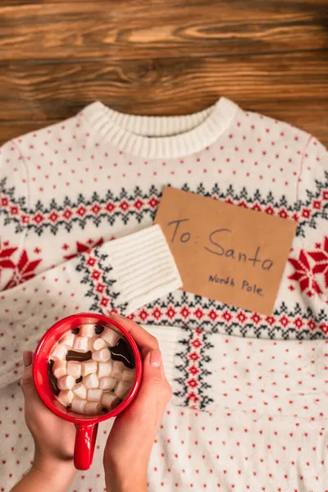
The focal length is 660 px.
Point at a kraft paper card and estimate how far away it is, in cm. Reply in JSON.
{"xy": [225, 249], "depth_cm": 80.0}
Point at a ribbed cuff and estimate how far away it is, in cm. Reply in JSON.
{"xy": [141, 268], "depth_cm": 79.2}
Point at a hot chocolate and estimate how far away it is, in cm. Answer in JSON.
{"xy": [91, 369], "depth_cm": 59.6}
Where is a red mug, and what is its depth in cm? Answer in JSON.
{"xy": [56, 406], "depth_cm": 59.8}
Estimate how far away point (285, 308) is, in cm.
79.1
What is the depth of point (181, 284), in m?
0.792
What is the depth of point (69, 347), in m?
0.614
